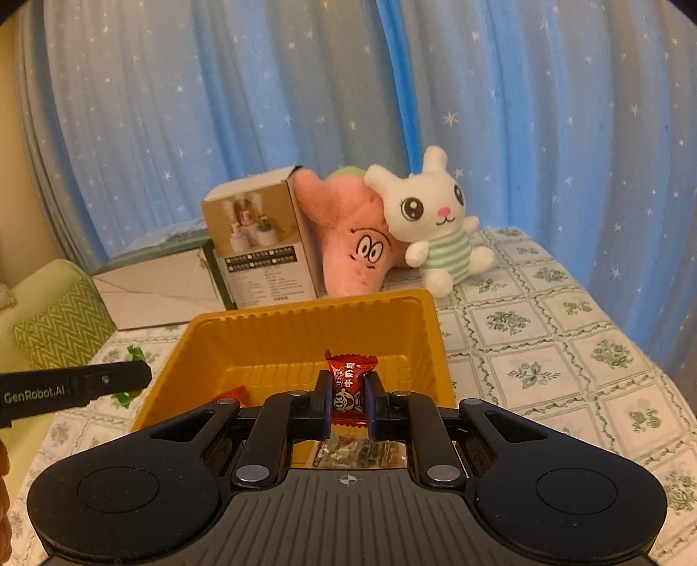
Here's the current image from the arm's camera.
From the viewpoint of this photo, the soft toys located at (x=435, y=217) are 384 millimeters away.
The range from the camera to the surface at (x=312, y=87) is 557 millimeters.
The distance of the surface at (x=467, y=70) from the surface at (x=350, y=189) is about 314 millimeters.
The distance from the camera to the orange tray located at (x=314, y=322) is 336 millimeters.
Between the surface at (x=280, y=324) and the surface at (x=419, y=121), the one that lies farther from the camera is the surface at (x=419, y=121).
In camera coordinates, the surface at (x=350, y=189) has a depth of 434 millimeters.
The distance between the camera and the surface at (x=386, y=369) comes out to 328 millimeters.
